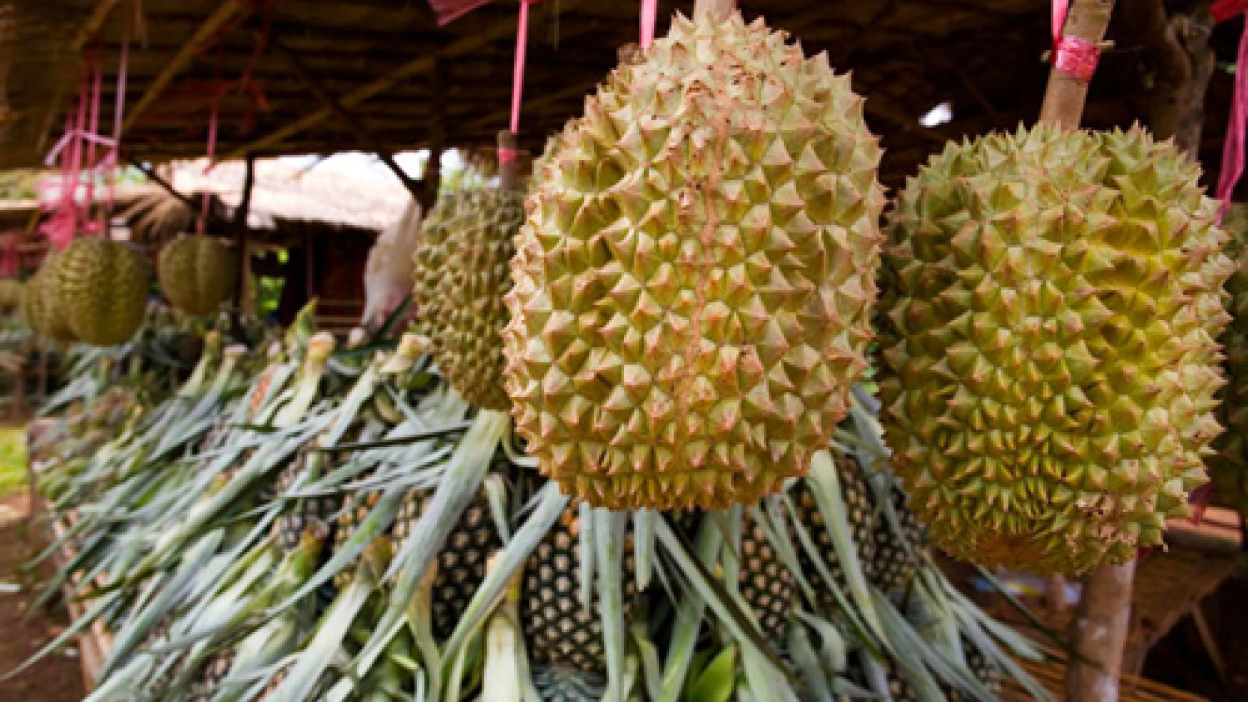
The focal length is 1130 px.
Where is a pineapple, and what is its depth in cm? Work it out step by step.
Pixel: (563, 602)
Opposite edges: (567, 667), (568, 507)
Span in the image = √((568 − 567)² + (667 − 507)²) = 160 px
Real span ≈ 13.9 cm
Depth = focal length × real span / span in the image = 1130 × 13.9 / 160 = 98.2 cm
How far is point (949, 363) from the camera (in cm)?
65.4
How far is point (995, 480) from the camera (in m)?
0.66
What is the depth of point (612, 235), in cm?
63.5
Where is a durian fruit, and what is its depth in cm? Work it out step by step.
Pixel: (698, 272)
Opposite edges: (630, 505), (765, 25)
Span in the image = √((765 − 630)² + (505 − 25)²) = 499 px
Real span ≈ 28.0 cm
Depth = focal length × real span / span in the image = 1130 × 28.0 / 499 = 63.4 cm
